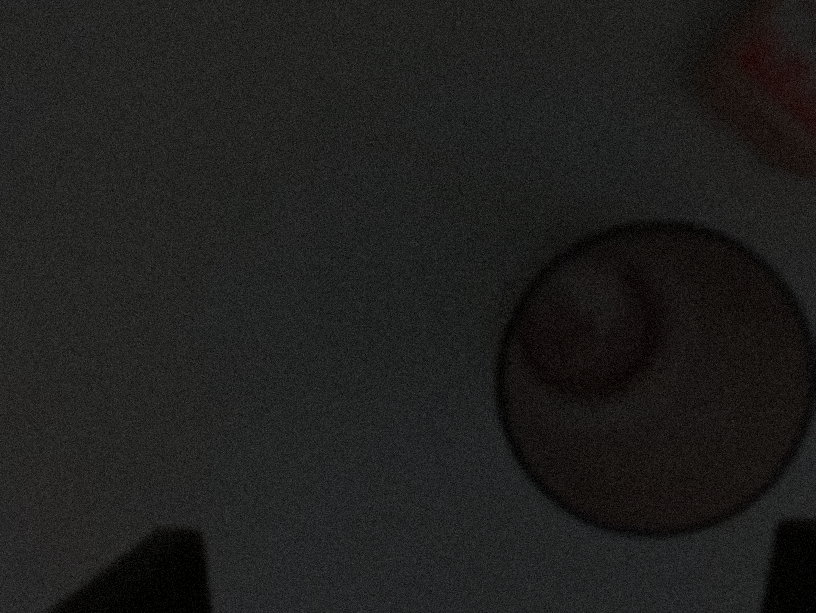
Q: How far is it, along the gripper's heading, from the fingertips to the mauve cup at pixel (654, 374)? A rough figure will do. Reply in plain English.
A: Along where the gripper points, the separation between its tips and the mauve cup at pixel (654, 374) is 15 cm.
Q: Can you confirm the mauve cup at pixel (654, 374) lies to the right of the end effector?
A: Yes.
